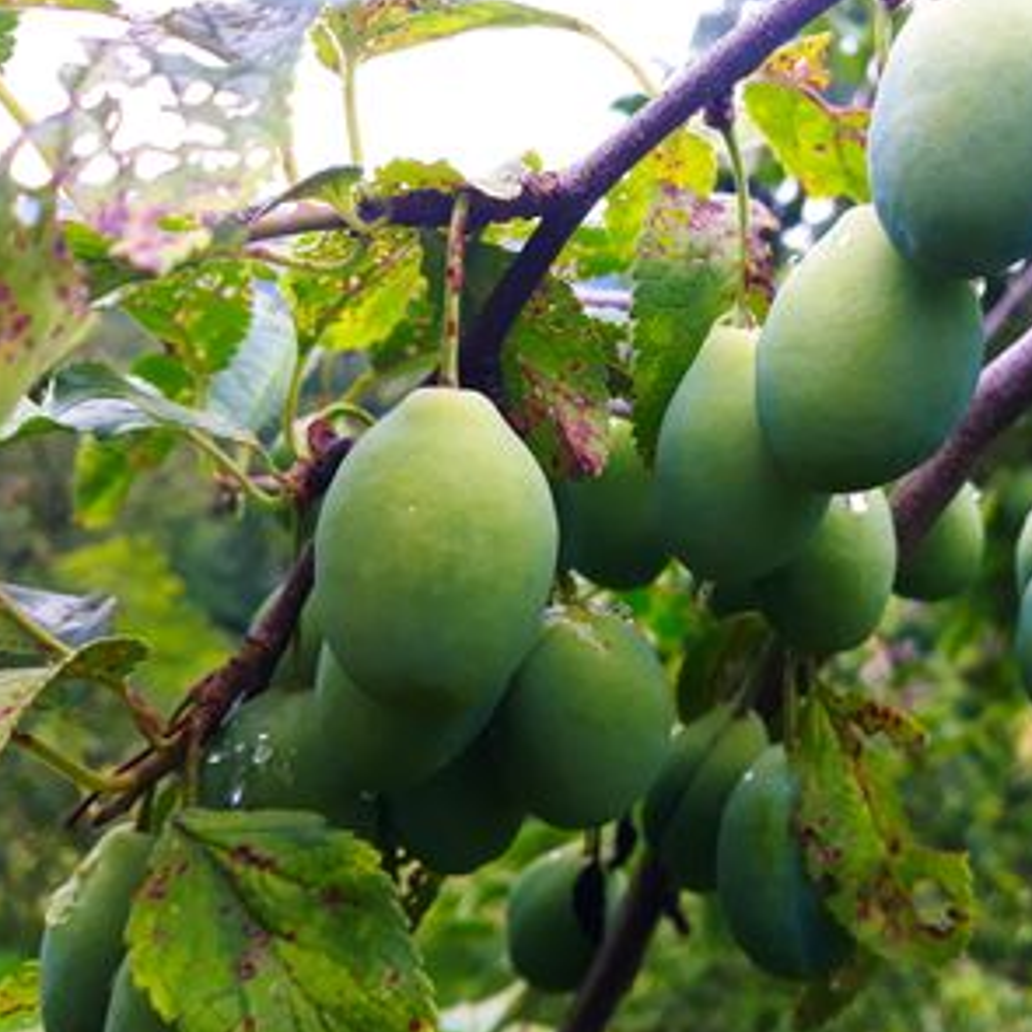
The green leaf at 425,22 lies at roughly 16.3 in from the camera.
The camera is separated from the large plum at 991,113 by 14.4 in.
